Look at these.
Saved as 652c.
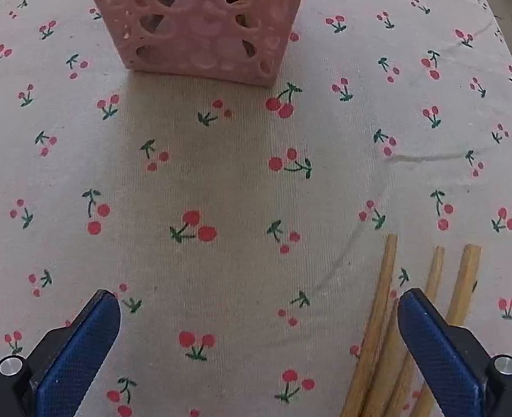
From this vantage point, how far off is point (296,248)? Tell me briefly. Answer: Somewhere near 13.4 cm.
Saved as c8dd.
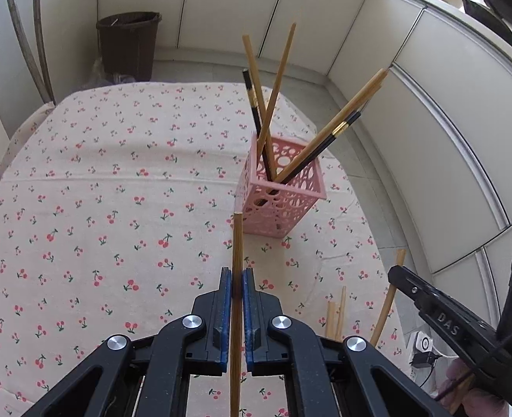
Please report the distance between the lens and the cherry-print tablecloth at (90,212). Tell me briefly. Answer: 24.6 cm.
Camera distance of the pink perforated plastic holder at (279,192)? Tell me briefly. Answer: 22.7 cm from the camera.
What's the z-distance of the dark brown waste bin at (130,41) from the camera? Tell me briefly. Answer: 60.2 cm from the camera.
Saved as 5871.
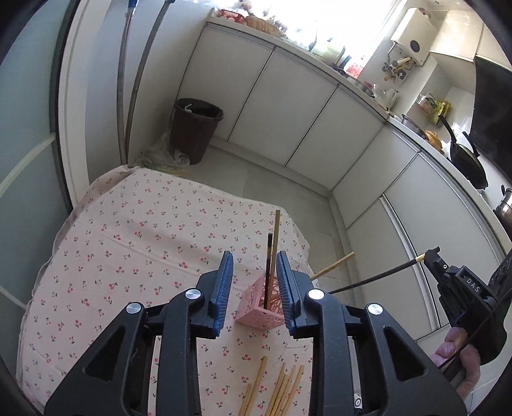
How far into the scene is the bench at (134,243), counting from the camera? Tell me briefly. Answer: 33.8 cm.
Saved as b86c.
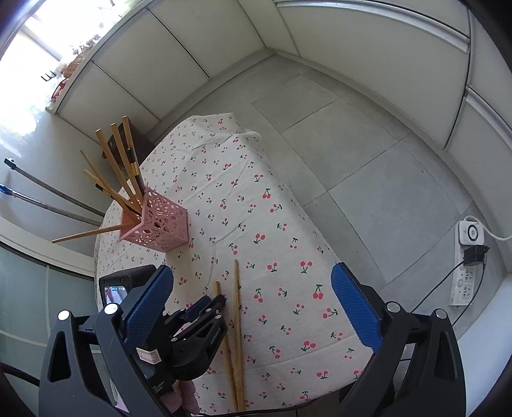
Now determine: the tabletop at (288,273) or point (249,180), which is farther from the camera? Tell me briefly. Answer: Point (249,180) is deeper.
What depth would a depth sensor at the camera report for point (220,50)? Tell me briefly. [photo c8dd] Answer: It's roughly 97.3 cm from the lens.
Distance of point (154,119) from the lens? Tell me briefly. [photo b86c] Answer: About 103.2 cm.
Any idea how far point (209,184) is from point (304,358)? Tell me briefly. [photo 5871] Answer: Roughly 84.7 cm.
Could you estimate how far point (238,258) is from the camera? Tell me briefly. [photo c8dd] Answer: 12.0 cm, roughly.
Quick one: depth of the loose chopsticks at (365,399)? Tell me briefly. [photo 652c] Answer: About 12.5 cm.
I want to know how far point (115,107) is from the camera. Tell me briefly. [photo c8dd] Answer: 34.8 cm.
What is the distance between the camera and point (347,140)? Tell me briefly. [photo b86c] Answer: Around 54.1 cm.
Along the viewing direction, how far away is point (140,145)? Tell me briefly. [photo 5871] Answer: Looks like 78.0 cm.
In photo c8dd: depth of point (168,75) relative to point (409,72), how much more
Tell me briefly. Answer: About 24.8 cm further away.
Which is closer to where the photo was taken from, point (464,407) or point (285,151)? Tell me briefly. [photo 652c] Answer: Pretty sure it's point (464,407).
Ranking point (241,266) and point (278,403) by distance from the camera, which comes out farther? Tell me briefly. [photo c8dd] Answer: The farther one is point (278,403).
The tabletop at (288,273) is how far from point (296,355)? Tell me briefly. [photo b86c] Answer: That's roughly 10.5 cm.
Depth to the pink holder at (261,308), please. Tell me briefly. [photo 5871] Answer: Its depth is about 26.8 cm.
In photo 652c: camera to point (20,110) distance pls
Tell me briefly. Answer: I'd estimate 13.2 cm.
